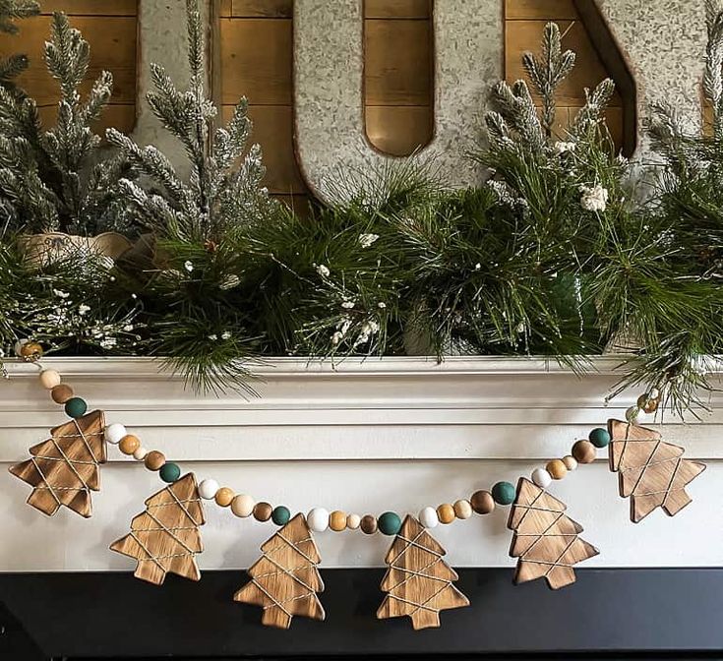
The image puts the string of beads at 337,516 at a depth of 1.38 m.
The longest visible dimension of the wooden tree ornament at 166,533 is 0.14 m.
In the real scene, the wooden tree ornament at 166,533 and the string of beads at 337,516 are separated by 0.21 m, point to point.
